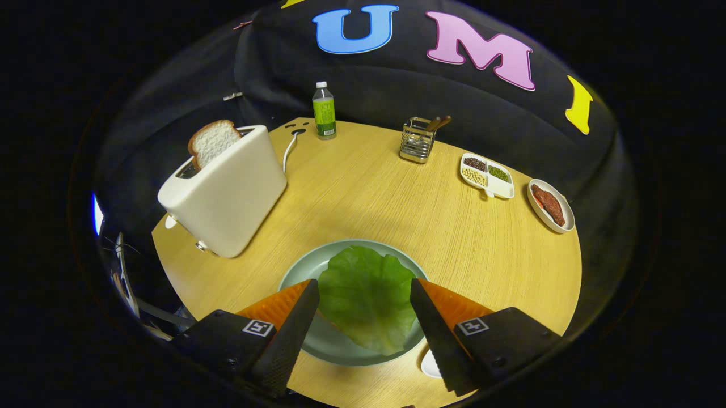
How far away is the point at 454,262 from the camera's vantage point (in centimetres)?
26.8

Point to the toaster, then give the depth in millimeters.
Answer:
(224, 192), 203 millimeters

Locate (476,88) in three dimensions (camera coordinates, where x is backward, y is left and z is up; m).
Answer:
(-0.355, -0.321, 0.417)

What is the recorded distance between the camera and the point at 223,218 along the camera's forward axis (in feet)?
0.696

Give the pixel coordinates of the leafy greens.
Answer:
(366, 303)

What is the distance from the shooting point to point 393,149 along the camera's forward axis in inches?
19.27

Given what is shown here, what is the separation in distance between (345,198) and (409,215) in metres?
0.128

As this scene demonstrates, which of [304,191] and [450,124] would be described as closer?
[304,191]

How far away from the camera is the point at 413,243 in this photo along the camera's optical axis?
0.964ft

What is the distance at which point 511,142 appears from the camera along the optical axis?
43.4 cm

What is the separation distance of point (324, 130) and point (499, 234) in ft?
1.809

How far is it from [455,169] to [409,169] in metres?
0.128

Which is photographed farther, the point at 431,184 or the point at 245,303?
the point at 431,184

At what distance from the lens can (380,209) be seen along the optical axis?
34.2 centimetres

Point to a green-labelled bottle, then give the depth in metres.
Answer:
(324, 110), 0.445 metres

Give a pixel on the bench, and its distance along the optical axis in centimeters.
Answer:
(363, 187), 38.3 centimeters

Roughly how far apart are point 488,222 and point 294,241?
1.206 ft

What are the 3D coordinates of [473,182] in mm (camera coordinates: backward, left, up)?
(-374, -243, 76)

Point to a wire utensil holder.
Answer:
(417,140)

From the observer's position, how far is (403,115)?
54.8cm

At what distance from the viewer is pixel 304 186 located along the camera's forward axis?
0.384 meters

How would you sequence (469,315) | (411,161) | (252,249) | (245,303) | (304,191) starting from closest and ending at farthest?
(469,315), (245,303), (252,249), (304,191), (411,161)

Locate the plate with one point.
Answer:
(295, 272)
